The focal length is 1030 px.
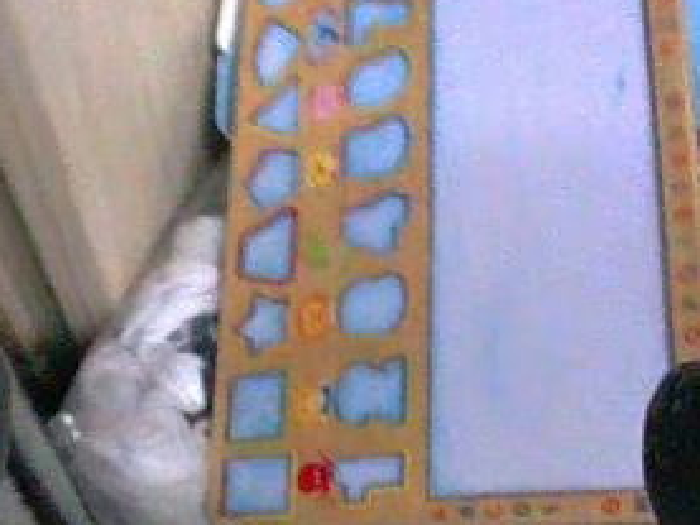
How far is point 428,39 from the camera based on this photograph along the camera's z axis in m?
0.45

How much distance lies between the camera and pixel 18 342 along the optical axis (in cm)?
46.0

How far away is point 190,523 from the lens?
0.43 meters

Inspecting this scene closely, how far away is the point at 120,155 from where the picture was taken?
42.2cm

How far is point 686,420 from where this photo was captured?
0.10 meters

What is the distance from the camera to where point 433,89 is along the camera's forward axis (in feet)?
1.43

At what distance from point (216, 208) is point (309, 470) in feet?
0.48

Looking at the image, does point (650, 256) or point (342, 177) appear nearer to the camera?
point (650, 256)

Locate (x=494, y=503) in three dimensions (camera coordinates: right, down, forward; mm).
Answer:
(49, 84, 357)

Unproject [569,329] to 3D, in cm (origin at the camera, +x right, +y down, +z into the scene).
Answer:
(7.6, 2.4, 36.8)

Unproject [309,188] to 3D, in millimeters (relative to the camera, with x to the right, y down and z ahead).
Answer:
(-19, -31, 449)

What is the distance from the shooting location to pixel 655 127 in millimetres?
382

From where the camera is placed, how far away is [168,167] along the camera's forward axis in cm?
48.4

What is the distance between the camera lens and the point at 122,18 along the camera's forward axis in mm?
406

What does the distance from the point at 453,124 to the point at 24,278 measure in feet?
0.63

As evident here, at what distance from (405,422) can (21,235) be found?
0.17m

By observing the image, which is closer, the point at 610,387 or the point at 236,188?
the point at 610,387

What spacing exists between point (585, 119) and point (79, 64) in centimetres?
18.8

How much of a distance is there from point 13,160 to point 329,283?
13.5cm

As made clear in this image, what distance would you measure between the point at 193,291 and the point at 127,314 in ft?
0.10

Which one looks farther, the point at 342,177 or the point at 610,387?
the point at 342,177
